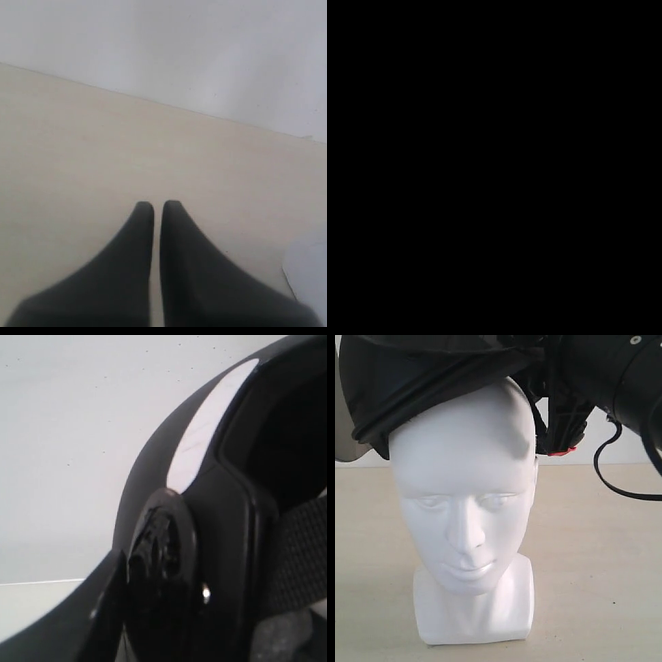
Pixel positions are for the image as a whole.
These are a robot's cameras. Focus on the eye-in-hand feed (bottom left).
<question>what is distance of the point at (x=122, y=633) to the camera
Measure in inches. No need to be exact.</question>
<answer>4 in.</answer>
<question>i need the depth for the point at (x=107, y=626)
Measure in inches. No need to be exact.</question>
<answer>3 in.</answer>
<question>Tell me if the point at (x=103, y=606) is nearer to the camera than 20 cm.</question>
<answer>Yes.</answer>
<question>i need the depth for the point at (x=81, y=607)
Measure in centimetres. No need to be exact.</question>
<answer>8 cm.</answer>
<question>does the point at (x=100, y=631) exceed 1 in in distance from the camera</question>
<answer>Yes.</answer>
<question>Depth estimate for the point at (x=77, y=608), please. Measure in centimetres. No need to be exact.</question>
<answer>8 cm.</answer>
